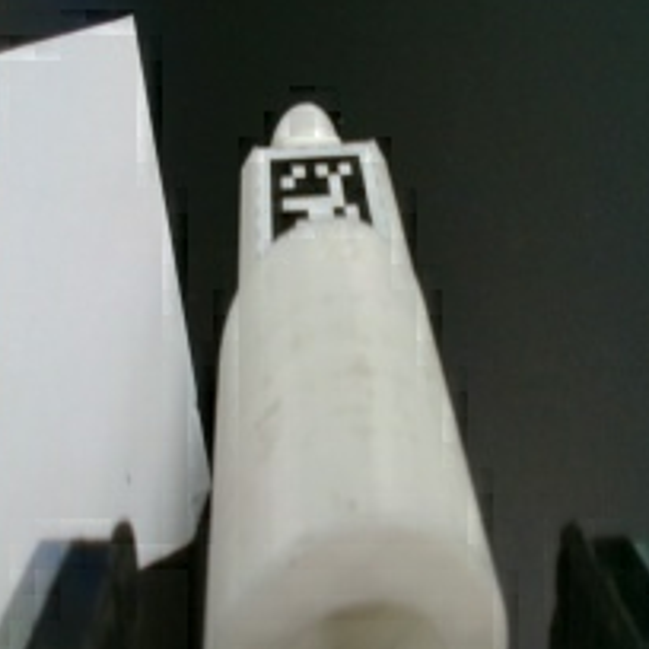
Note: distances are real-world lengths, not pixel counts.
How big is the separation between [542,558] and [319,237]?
0.216 ft

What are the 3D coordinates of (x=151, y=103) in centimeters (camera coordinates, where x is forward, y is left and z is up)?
(16.9, 5.8, 4.2)

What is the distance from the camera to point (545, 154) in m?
0.17

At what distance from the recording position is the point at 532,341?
0.442 ft

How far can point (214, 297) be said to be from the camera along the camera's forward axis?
5.33 inches

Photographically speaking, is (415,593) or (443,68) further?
(443,68)

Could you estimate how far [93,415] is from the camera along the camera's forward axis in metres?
0.12

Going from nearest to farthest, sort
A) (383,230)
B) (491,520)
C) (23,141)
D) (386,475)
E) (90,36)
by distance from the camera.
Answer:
(386,475), (383,230), (491,520), (23,141), (90,36)

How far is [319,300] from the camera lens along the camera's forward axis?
7.7 centimetres

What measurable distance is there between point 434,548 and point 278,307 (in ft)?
0.11

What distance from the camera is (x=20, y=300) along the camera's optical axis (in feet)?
0.43

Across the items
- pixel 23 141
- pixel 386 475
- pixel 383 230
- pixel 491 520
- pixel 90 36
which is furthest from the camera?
pixel 90 36

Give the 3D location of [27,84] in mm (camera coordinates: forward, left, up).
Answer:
(169, 100, 46)

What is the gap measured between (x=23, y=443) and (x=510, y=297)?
0.410ft

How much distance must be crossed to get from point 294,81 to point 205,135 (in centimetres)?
3.5

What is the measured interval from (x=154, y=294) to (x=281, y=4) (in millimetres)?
98

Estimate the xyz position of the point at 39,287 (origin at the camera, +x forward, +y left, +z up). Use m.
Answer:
(0.133, 0.076, 0.005)

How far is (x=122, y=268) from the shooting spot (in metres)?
0.14

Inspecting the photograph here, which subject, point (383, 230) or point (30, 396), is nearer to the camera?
point (383, 230)

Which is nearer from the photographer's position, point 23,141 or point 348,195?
point 348,195

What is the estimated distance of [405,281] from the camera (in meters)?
0.09

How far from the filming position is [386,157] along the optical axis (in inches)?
6.43
